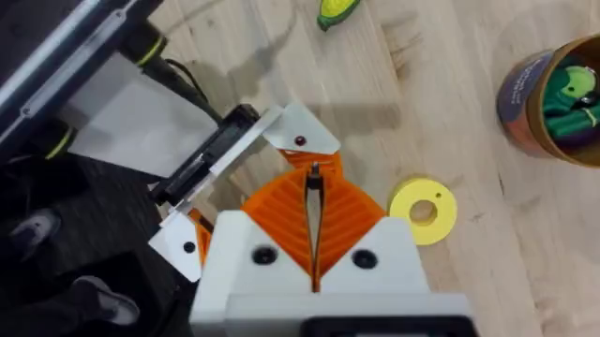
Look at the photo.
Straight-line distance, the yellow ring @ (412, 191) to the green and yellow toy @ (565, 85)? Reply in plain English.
Approximately 20.8 centimeters.
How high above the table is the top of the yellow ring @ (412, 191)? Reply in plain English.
Its top is 1.6 centimeters up.
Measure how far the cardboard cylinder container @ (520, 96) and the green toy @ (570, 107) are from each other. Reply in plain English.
About 6.3 centimeters, straight-line.
